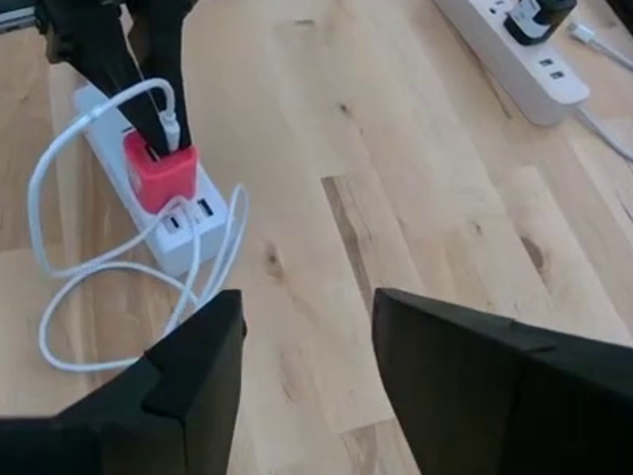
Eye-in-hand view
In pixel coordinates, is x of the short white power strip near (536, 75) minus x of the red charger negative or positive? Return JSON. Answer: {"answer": "positive"}
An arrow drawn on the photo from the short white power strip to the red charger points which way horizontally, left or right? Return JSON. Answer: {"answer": "left"}
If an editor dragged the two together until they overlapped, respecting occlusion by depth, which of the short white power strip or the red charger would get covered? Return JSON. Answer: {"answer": "the short white power strip"}
